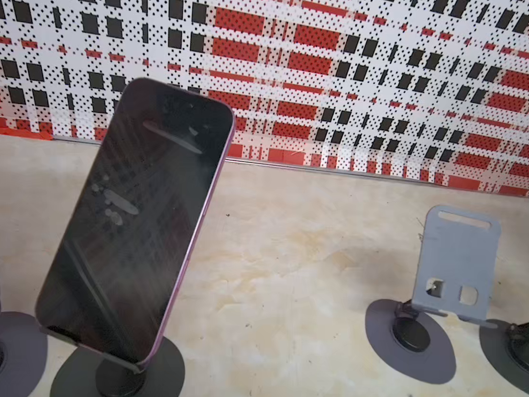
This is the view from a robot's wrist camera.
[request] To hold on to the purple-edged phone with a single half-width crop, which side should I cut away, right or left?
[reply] right
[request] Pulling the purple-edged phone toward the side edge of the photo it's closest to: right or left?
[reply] left
